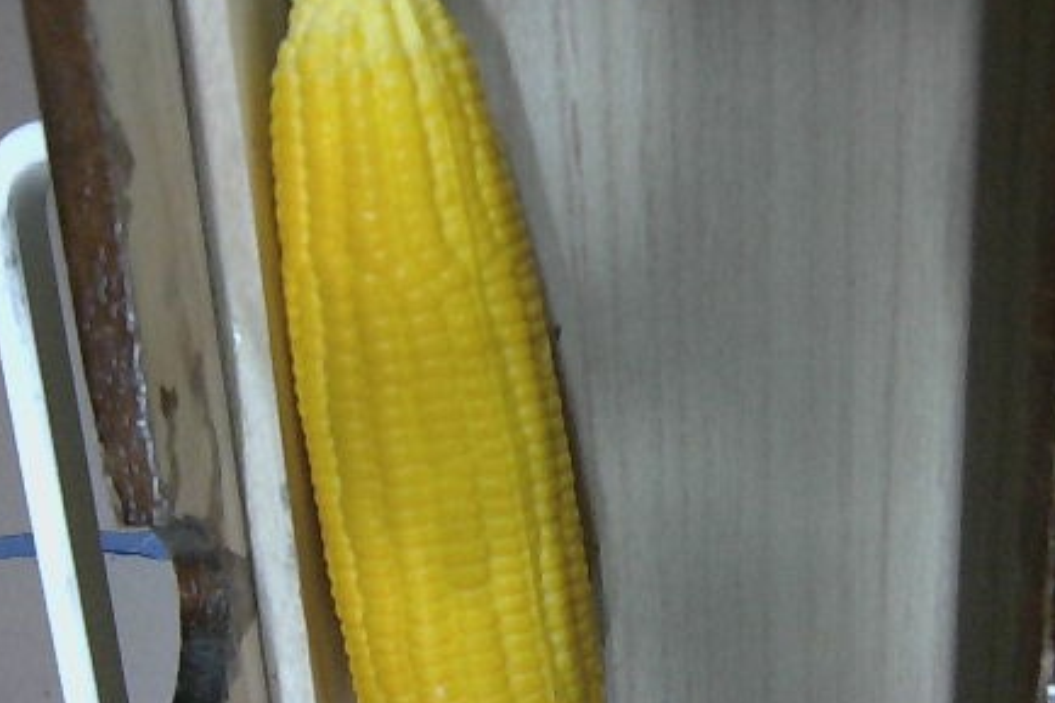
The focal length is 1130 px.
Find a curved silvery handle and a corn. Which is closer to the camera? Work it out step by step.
Curved silvery handle: pixel (13, 188), depth ≈ 20.7 cm
Corn: pixel (429, 402), depth ≈ 17.3 cm
Depths: 17.3 < 20.7
Closer to the camera: corn
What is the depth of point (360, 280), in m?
0.17
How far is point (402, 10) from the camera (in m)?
0.16
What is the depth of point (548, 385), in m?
0.19
